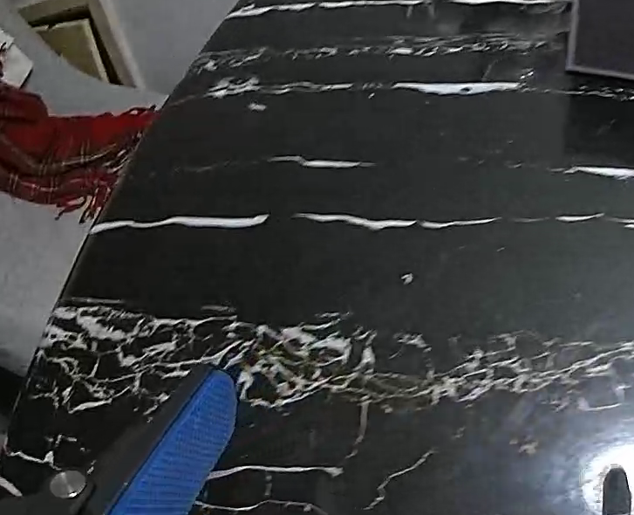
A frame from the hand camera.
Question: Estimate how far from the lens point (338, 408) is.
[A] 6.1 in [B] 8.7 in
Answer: [A] 6.1 in

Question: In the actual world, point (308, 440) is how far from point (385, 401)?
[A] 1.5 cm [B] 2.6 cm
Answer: [B] 2.6 cm

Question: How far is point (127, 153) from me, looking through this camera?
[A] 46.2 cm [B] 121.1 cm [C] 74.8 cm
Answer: [C] 74.8 cm

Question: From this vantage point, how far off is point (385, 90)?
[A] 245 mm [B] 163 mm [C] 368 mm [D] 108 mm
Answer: [A] 245 mm

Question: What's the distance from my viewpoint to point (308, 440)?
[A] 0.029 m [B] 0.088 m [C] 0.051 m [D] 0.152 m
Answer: [D] 0.152 m

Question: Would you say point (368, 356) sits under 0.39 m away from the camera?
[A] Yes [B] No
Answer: [A] Yes

